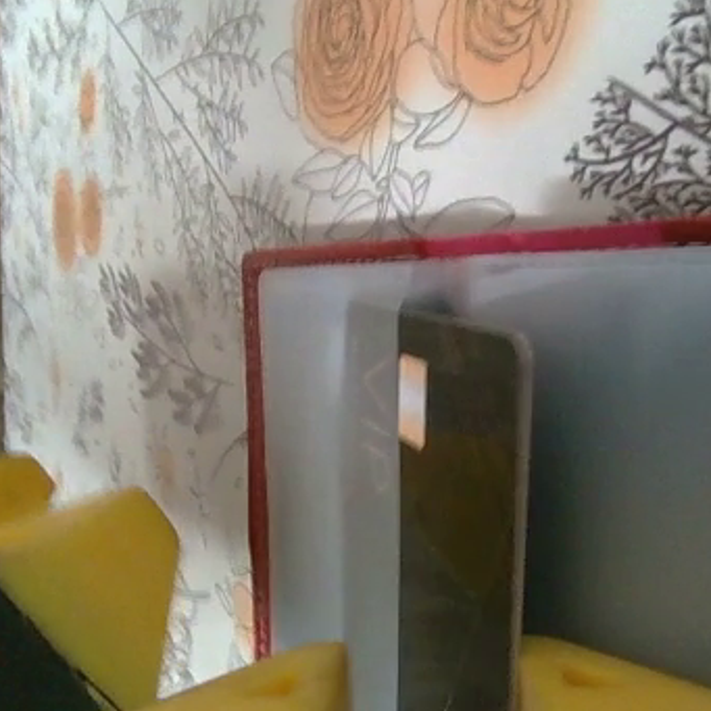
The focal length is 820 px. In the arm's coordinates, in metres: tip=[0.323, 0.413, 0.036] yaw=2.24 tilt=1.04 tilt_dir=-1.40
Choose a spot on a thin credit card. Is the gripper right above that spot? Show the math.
Thin credit card: pixel (463, 376)
Going straight down, the gripper lands at: (431, 676)
Error right in the image ≈ 0.007 m
Error up in the image ≈ 0.035 m
Image right, in the arm's axes = (cos(yaw), sin(yaw)) = (cos(2.24), sin(2.24)) = (-0.620, 0.784)
Image up, in the arm's axes = (-sin(yaw), cos(yaw)) = (-0.784, -0.620)
Move = error right · image right + error up · image up = 0.007 · (-0.620, 0.784) + 0.035 · (-0.784, -0.620) = (-0.032, -0.016) m
Goal = tip + move = (0.323, 0.413) + (-0.032, -0.016) = (0.291, 0.397) m
Distance to move = √((-0.032)² + (-0.016)²) = 0.036 m
Lined up (within 0.02 m)? 0.036 ≥ 0.02, so no
